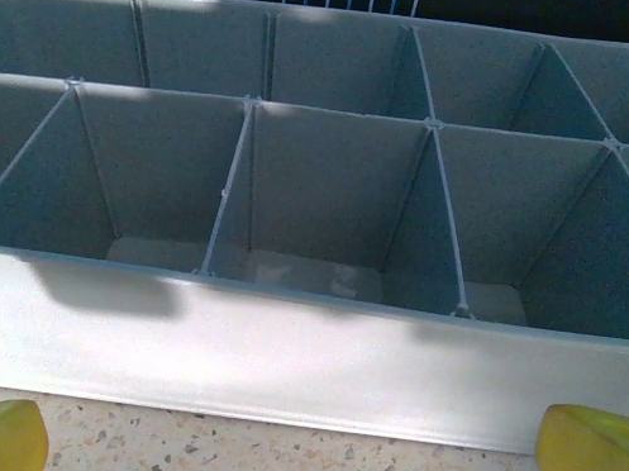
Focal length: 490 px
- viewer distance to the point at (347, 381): 5 inches.
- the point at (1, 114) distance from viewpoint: 7 inches.
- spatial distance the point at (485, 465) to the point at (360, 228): 4 inches.
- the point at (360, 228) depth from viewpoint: 8 inches.
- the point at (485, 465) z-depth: 7 inches.
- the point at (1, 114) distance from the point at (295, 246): 5 inches.
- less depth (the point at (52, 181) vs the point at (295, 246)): The point at (52, 181).
